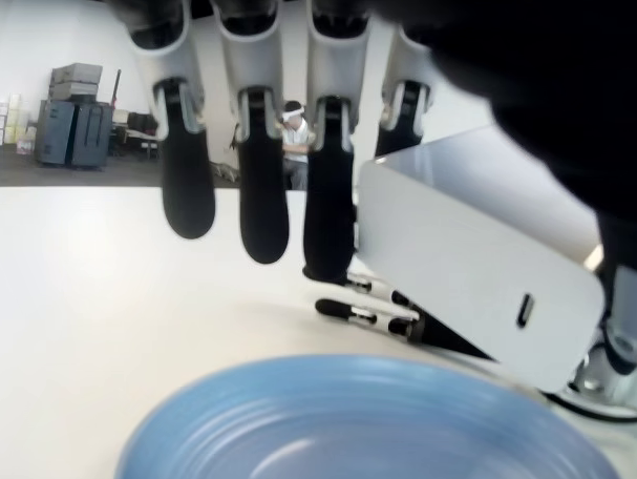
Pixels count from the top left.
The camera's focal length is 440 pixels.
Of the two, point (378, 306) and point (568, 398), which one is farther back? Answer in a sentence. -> Ranking point (378, 306) and point (568, 398) by depth, the farther comes out as point (378, 306).
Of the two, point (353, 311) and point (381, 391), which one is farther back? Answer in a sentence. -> Ranking point (353, 311) and point (381, 391) by depth, the farther comes out as point (353, 311).
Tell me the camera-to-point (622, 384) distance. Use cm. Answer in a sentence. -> Looking through the camera, point (622, 384) is about 15.9cm away.
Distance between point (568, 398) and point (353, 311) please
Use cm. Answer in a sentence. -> The real-world distance between point (568, 398) and point (353, 311) is approximately 13.0cm.
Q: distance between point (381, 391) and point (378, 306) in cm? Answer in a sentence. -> The direct distance between point (381, 391) and point (378, 306) works out to 9.5cm.
